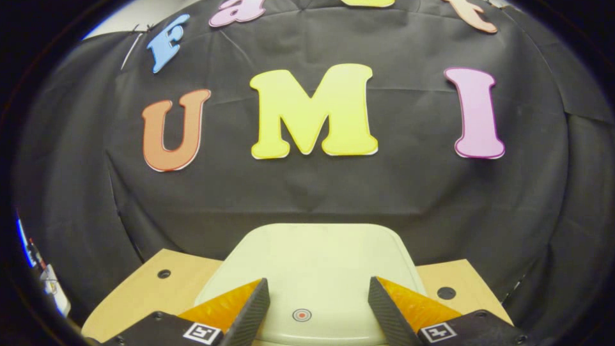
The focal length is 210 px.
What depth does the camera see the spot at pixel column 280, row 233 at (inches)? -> 9.8 inches
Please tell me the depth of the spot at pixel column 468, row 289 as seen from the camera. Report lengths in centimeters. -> 33.9 centimeters
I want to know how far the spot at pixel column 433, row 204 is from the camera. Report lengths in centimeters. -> 47.6 centimeters
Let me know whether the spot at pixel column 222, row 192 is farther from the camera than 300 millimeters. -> Yes
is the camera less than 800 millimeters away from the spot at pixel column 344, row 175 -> Yes
